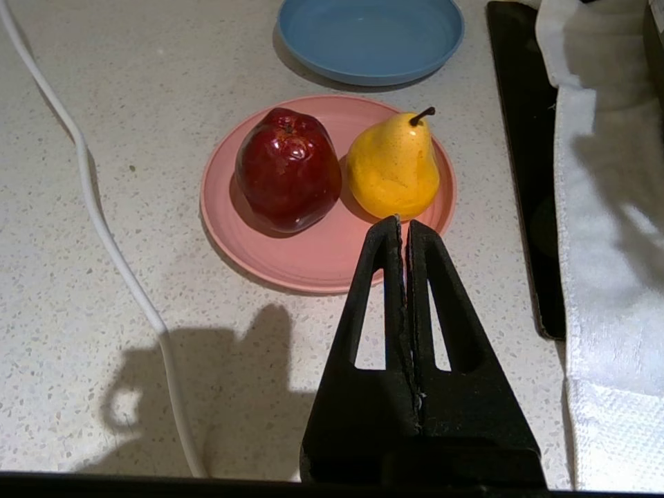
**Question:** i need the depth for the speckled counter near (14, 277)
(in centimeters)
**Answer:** about 33.9 centimeters

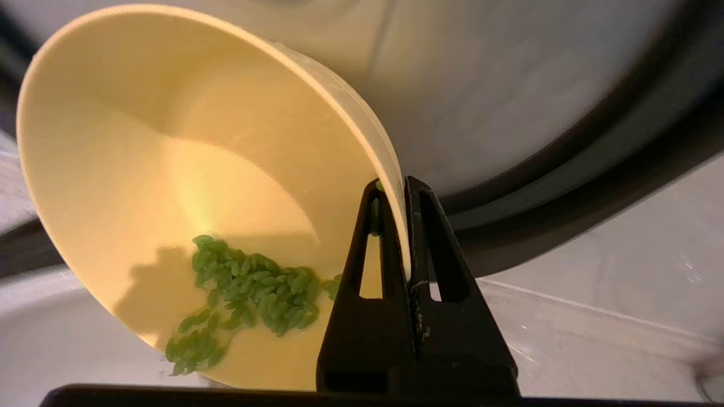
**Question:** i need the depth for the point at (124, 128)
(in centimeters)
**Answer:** about 16.2 centimeters

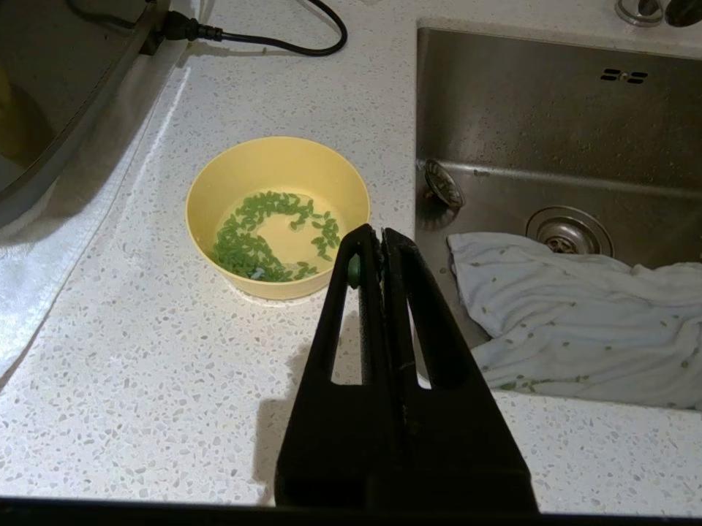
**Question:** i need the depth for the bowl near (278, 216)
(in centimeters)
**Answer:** about 32.6 centimeters

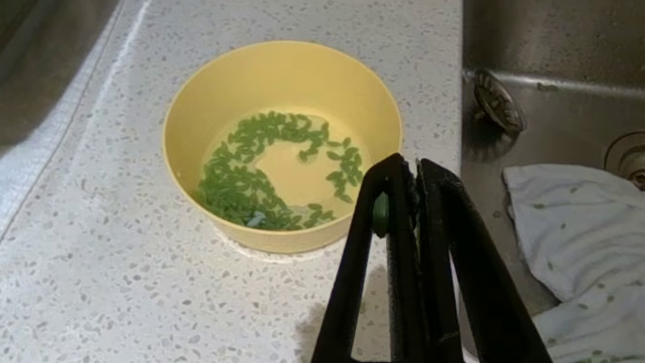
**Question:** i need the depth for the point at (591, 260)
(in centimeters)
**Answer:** about 49.7 centimeters

